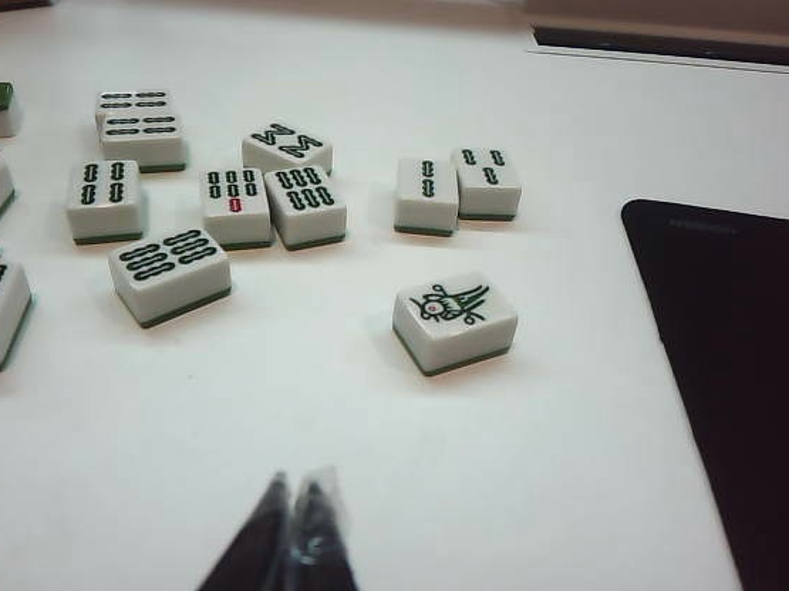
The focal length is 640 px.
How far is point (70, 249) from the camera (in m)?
0.32
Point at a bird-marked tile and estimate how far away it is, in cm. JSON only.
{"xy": [455, 321], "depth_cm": 26.3}
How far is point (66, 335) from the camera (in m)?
0.27
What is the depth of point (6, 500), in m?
0.21
